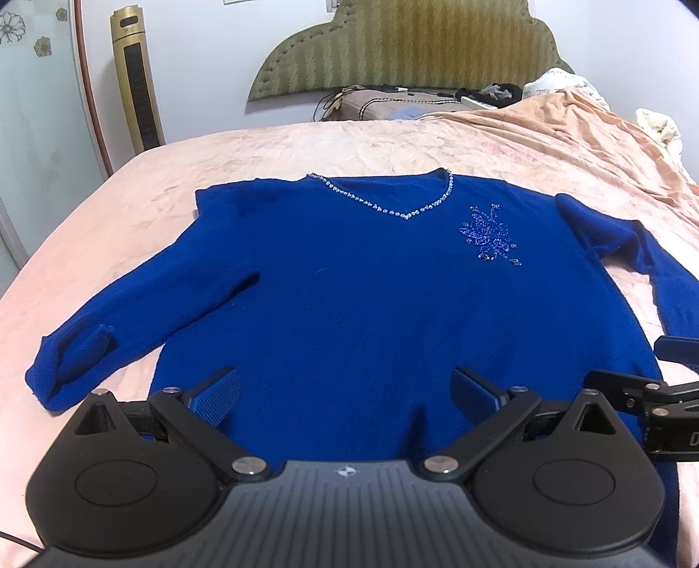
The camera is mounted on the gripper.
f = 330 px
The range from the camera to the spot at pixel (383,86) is 1.311 meters.
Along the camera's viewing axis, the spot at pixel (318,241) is 0.314 meters out.
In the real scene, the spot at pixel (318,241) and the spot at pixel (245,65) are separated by 1.284 meters, point to point.
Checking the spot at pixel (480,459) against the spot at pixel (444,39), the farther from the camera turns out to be the spot at pixel (444,39).
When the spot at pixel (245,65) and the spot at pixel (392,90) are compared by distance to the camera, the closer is the spot at pixel (245,65).
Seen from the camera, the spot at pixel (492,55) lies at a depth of 1.278 meters.
